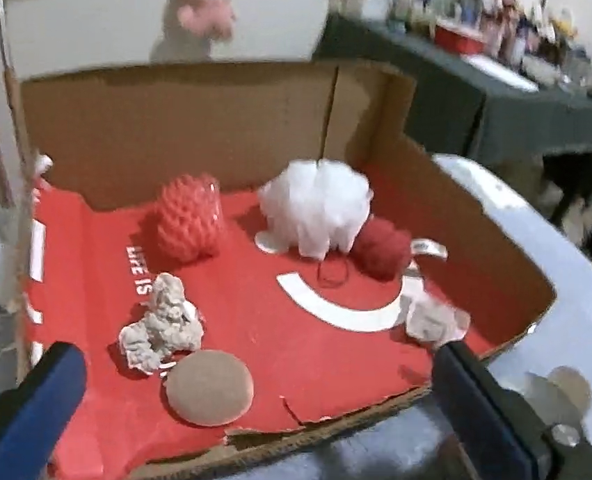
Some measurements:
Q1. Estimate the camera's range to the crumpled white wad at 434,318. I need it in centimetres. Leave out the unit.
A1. 31.6

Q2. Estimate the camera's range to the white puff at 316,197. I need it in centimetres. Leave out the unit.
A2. 34.8

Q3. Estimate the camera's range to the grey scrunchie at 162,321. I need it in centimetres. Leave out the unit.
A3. 24.8

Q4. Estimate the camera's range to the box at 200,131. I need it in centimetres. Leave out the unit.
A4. 36.5

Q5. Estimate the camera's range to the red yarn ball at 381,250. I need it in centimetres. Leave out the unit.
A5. 35.8

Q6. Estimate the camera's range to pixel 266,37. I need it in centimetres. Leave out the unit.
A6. 122.4

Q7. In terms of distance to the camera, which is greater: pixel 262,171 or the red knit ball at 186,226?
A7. pixel 262,171

